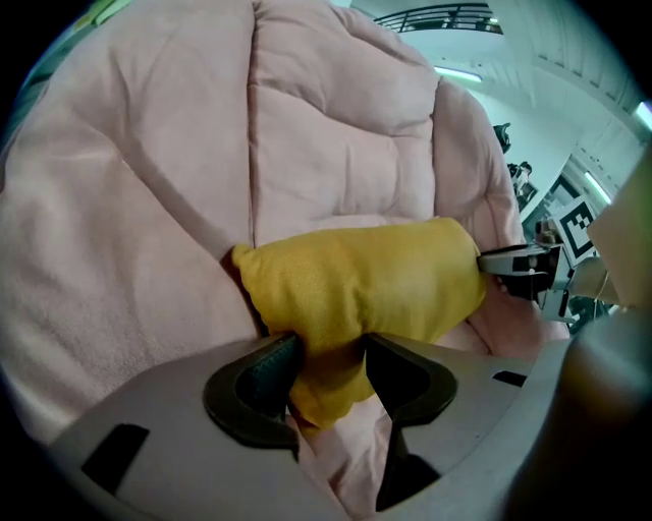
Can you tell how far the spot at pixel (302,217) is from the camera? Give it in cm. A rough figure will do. 17cm
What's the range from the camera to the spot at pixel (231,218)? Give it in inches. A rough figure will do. 4in
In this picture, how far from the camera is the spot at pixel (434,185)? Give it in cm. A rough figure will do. 26cm
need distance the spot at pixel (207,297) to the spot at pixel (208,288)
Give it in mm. 6mm
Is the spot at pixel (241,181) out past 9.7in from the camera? No
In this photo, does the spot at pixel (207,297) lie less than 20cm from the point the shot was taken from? Yes
